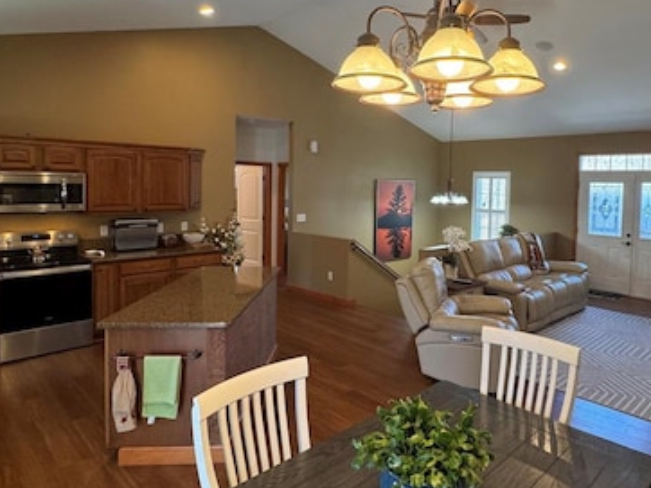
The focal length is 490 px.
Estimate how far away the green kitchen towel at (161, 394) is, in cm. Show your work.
Opposite edges: (154, 354), (151, 425)
Real size ≈ 39.5 cm
Size in the image = √((154 − 151)² + (425 − 354)²) = 71 px
Distance from the camera = focal length × real size ÷ size in the image = 490 × 39.5 ÷ 71 = 272.6 cm
